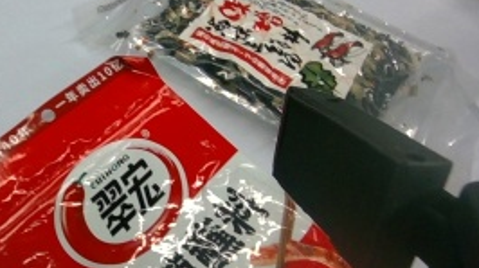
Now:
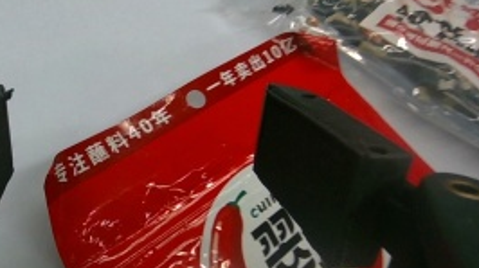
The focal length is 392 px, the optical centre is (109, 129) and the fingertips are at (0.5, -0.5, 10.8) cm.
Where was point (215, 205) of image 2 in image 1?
[64, 184]
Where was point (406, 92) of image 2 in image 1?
[208, 84]
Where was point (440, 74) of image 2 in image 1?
[225, 69]
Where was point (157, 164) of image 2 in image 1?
[21, 164]
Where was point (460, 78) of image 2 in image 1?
[239, 69]
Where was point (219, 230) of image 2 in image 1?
[67, 200]
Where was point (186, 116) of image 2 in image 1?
[41, 128]
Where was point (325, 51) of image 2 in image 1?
[141, 66]
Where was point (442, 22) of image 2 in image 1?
[236, 27]
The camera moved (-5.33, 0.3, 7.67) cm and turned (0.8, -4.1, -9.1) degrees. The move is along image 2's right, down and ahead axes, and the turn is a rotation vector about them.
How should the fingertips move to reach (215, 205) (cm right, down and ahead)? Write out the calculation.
In image 1: (64, 184)
Lens distortion: small
With the camera's turn undone = (64, 184) rotated by (-0.8, 4.1, 9.1) degrees = (84, 184)
Parallax in x = 84 − 215 = -131 px
Pixels from centre = 84 − 109 = -25 px
Depth = (focal length × move right − pixels from centre × move ahead) / parallax = (392 × (-5.33) − (-25) × 7.67) / (-131) = (-2089.36 − (-191.75)) / (-131) = -1897.61 / (-131) = 14.5 cm
Right of the camera = (x − centre x) × depth / focal length = (215 − 109) × 14.5 / 392 = 3.9 cm
Down from the camera = (y − centre y) × depth / focal length = (205 − 129) × 14.5 / 392 = 2.8 cm
From the fingertips = (right, down, depth) − fingertips = (3.9, 2.8, 14.5) − (0.5, -0.5, 10.8) = (3.4, 3.3, 3.7) cm
Between the fingers? no
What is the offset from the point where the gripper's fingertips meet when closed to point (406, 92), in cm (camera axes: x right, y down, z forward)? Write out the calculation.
In image 1: (208, 84)
Lens distortion: small
With the camera's turn undone = (208, 84) rotated by (-0.8, 4.1, 9.1) degrees = (244, 107)
Parallax in x = 244 − 406 = -162 px
Pixels from centre = 244 − 109 = 135 px
Depth = (focal length × move right − pixels from centre × move ahead) / parallax = (392 × (-5.33) − 135 × 7.67) / (-162) = (-2089.36 − 1035.45) / (-162) = -3124.81 / (-162) = 19.3 cm
Right of the camera ≈ 14.8 cm
Down from the camera ≈ -1.9 cm
From the fingertips = (right, down, depth) − fingertips = (14.8, -1.9, 19.3) − (0.5, -0.5, 10.8) = (14.3, -1.4, 8.5) cm
Between the fingers? no
